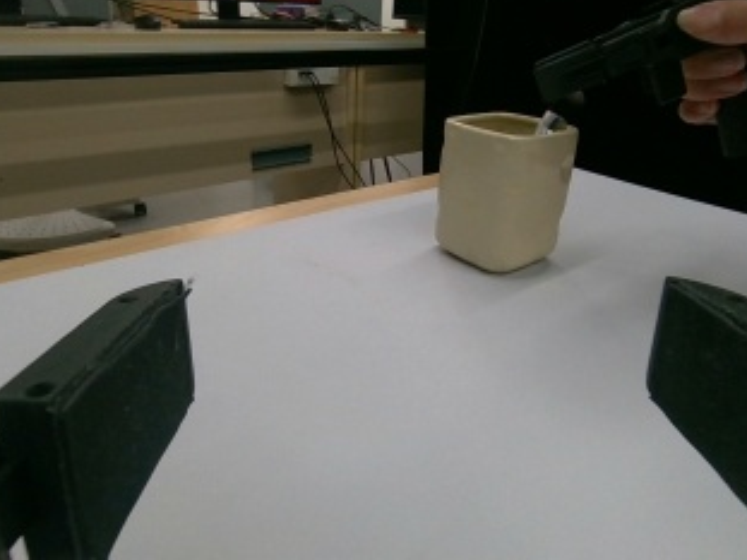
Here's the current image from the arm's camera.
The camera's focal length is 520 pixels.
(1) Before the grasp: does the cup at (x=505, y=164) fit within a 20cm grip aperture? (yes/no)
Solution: Yes.
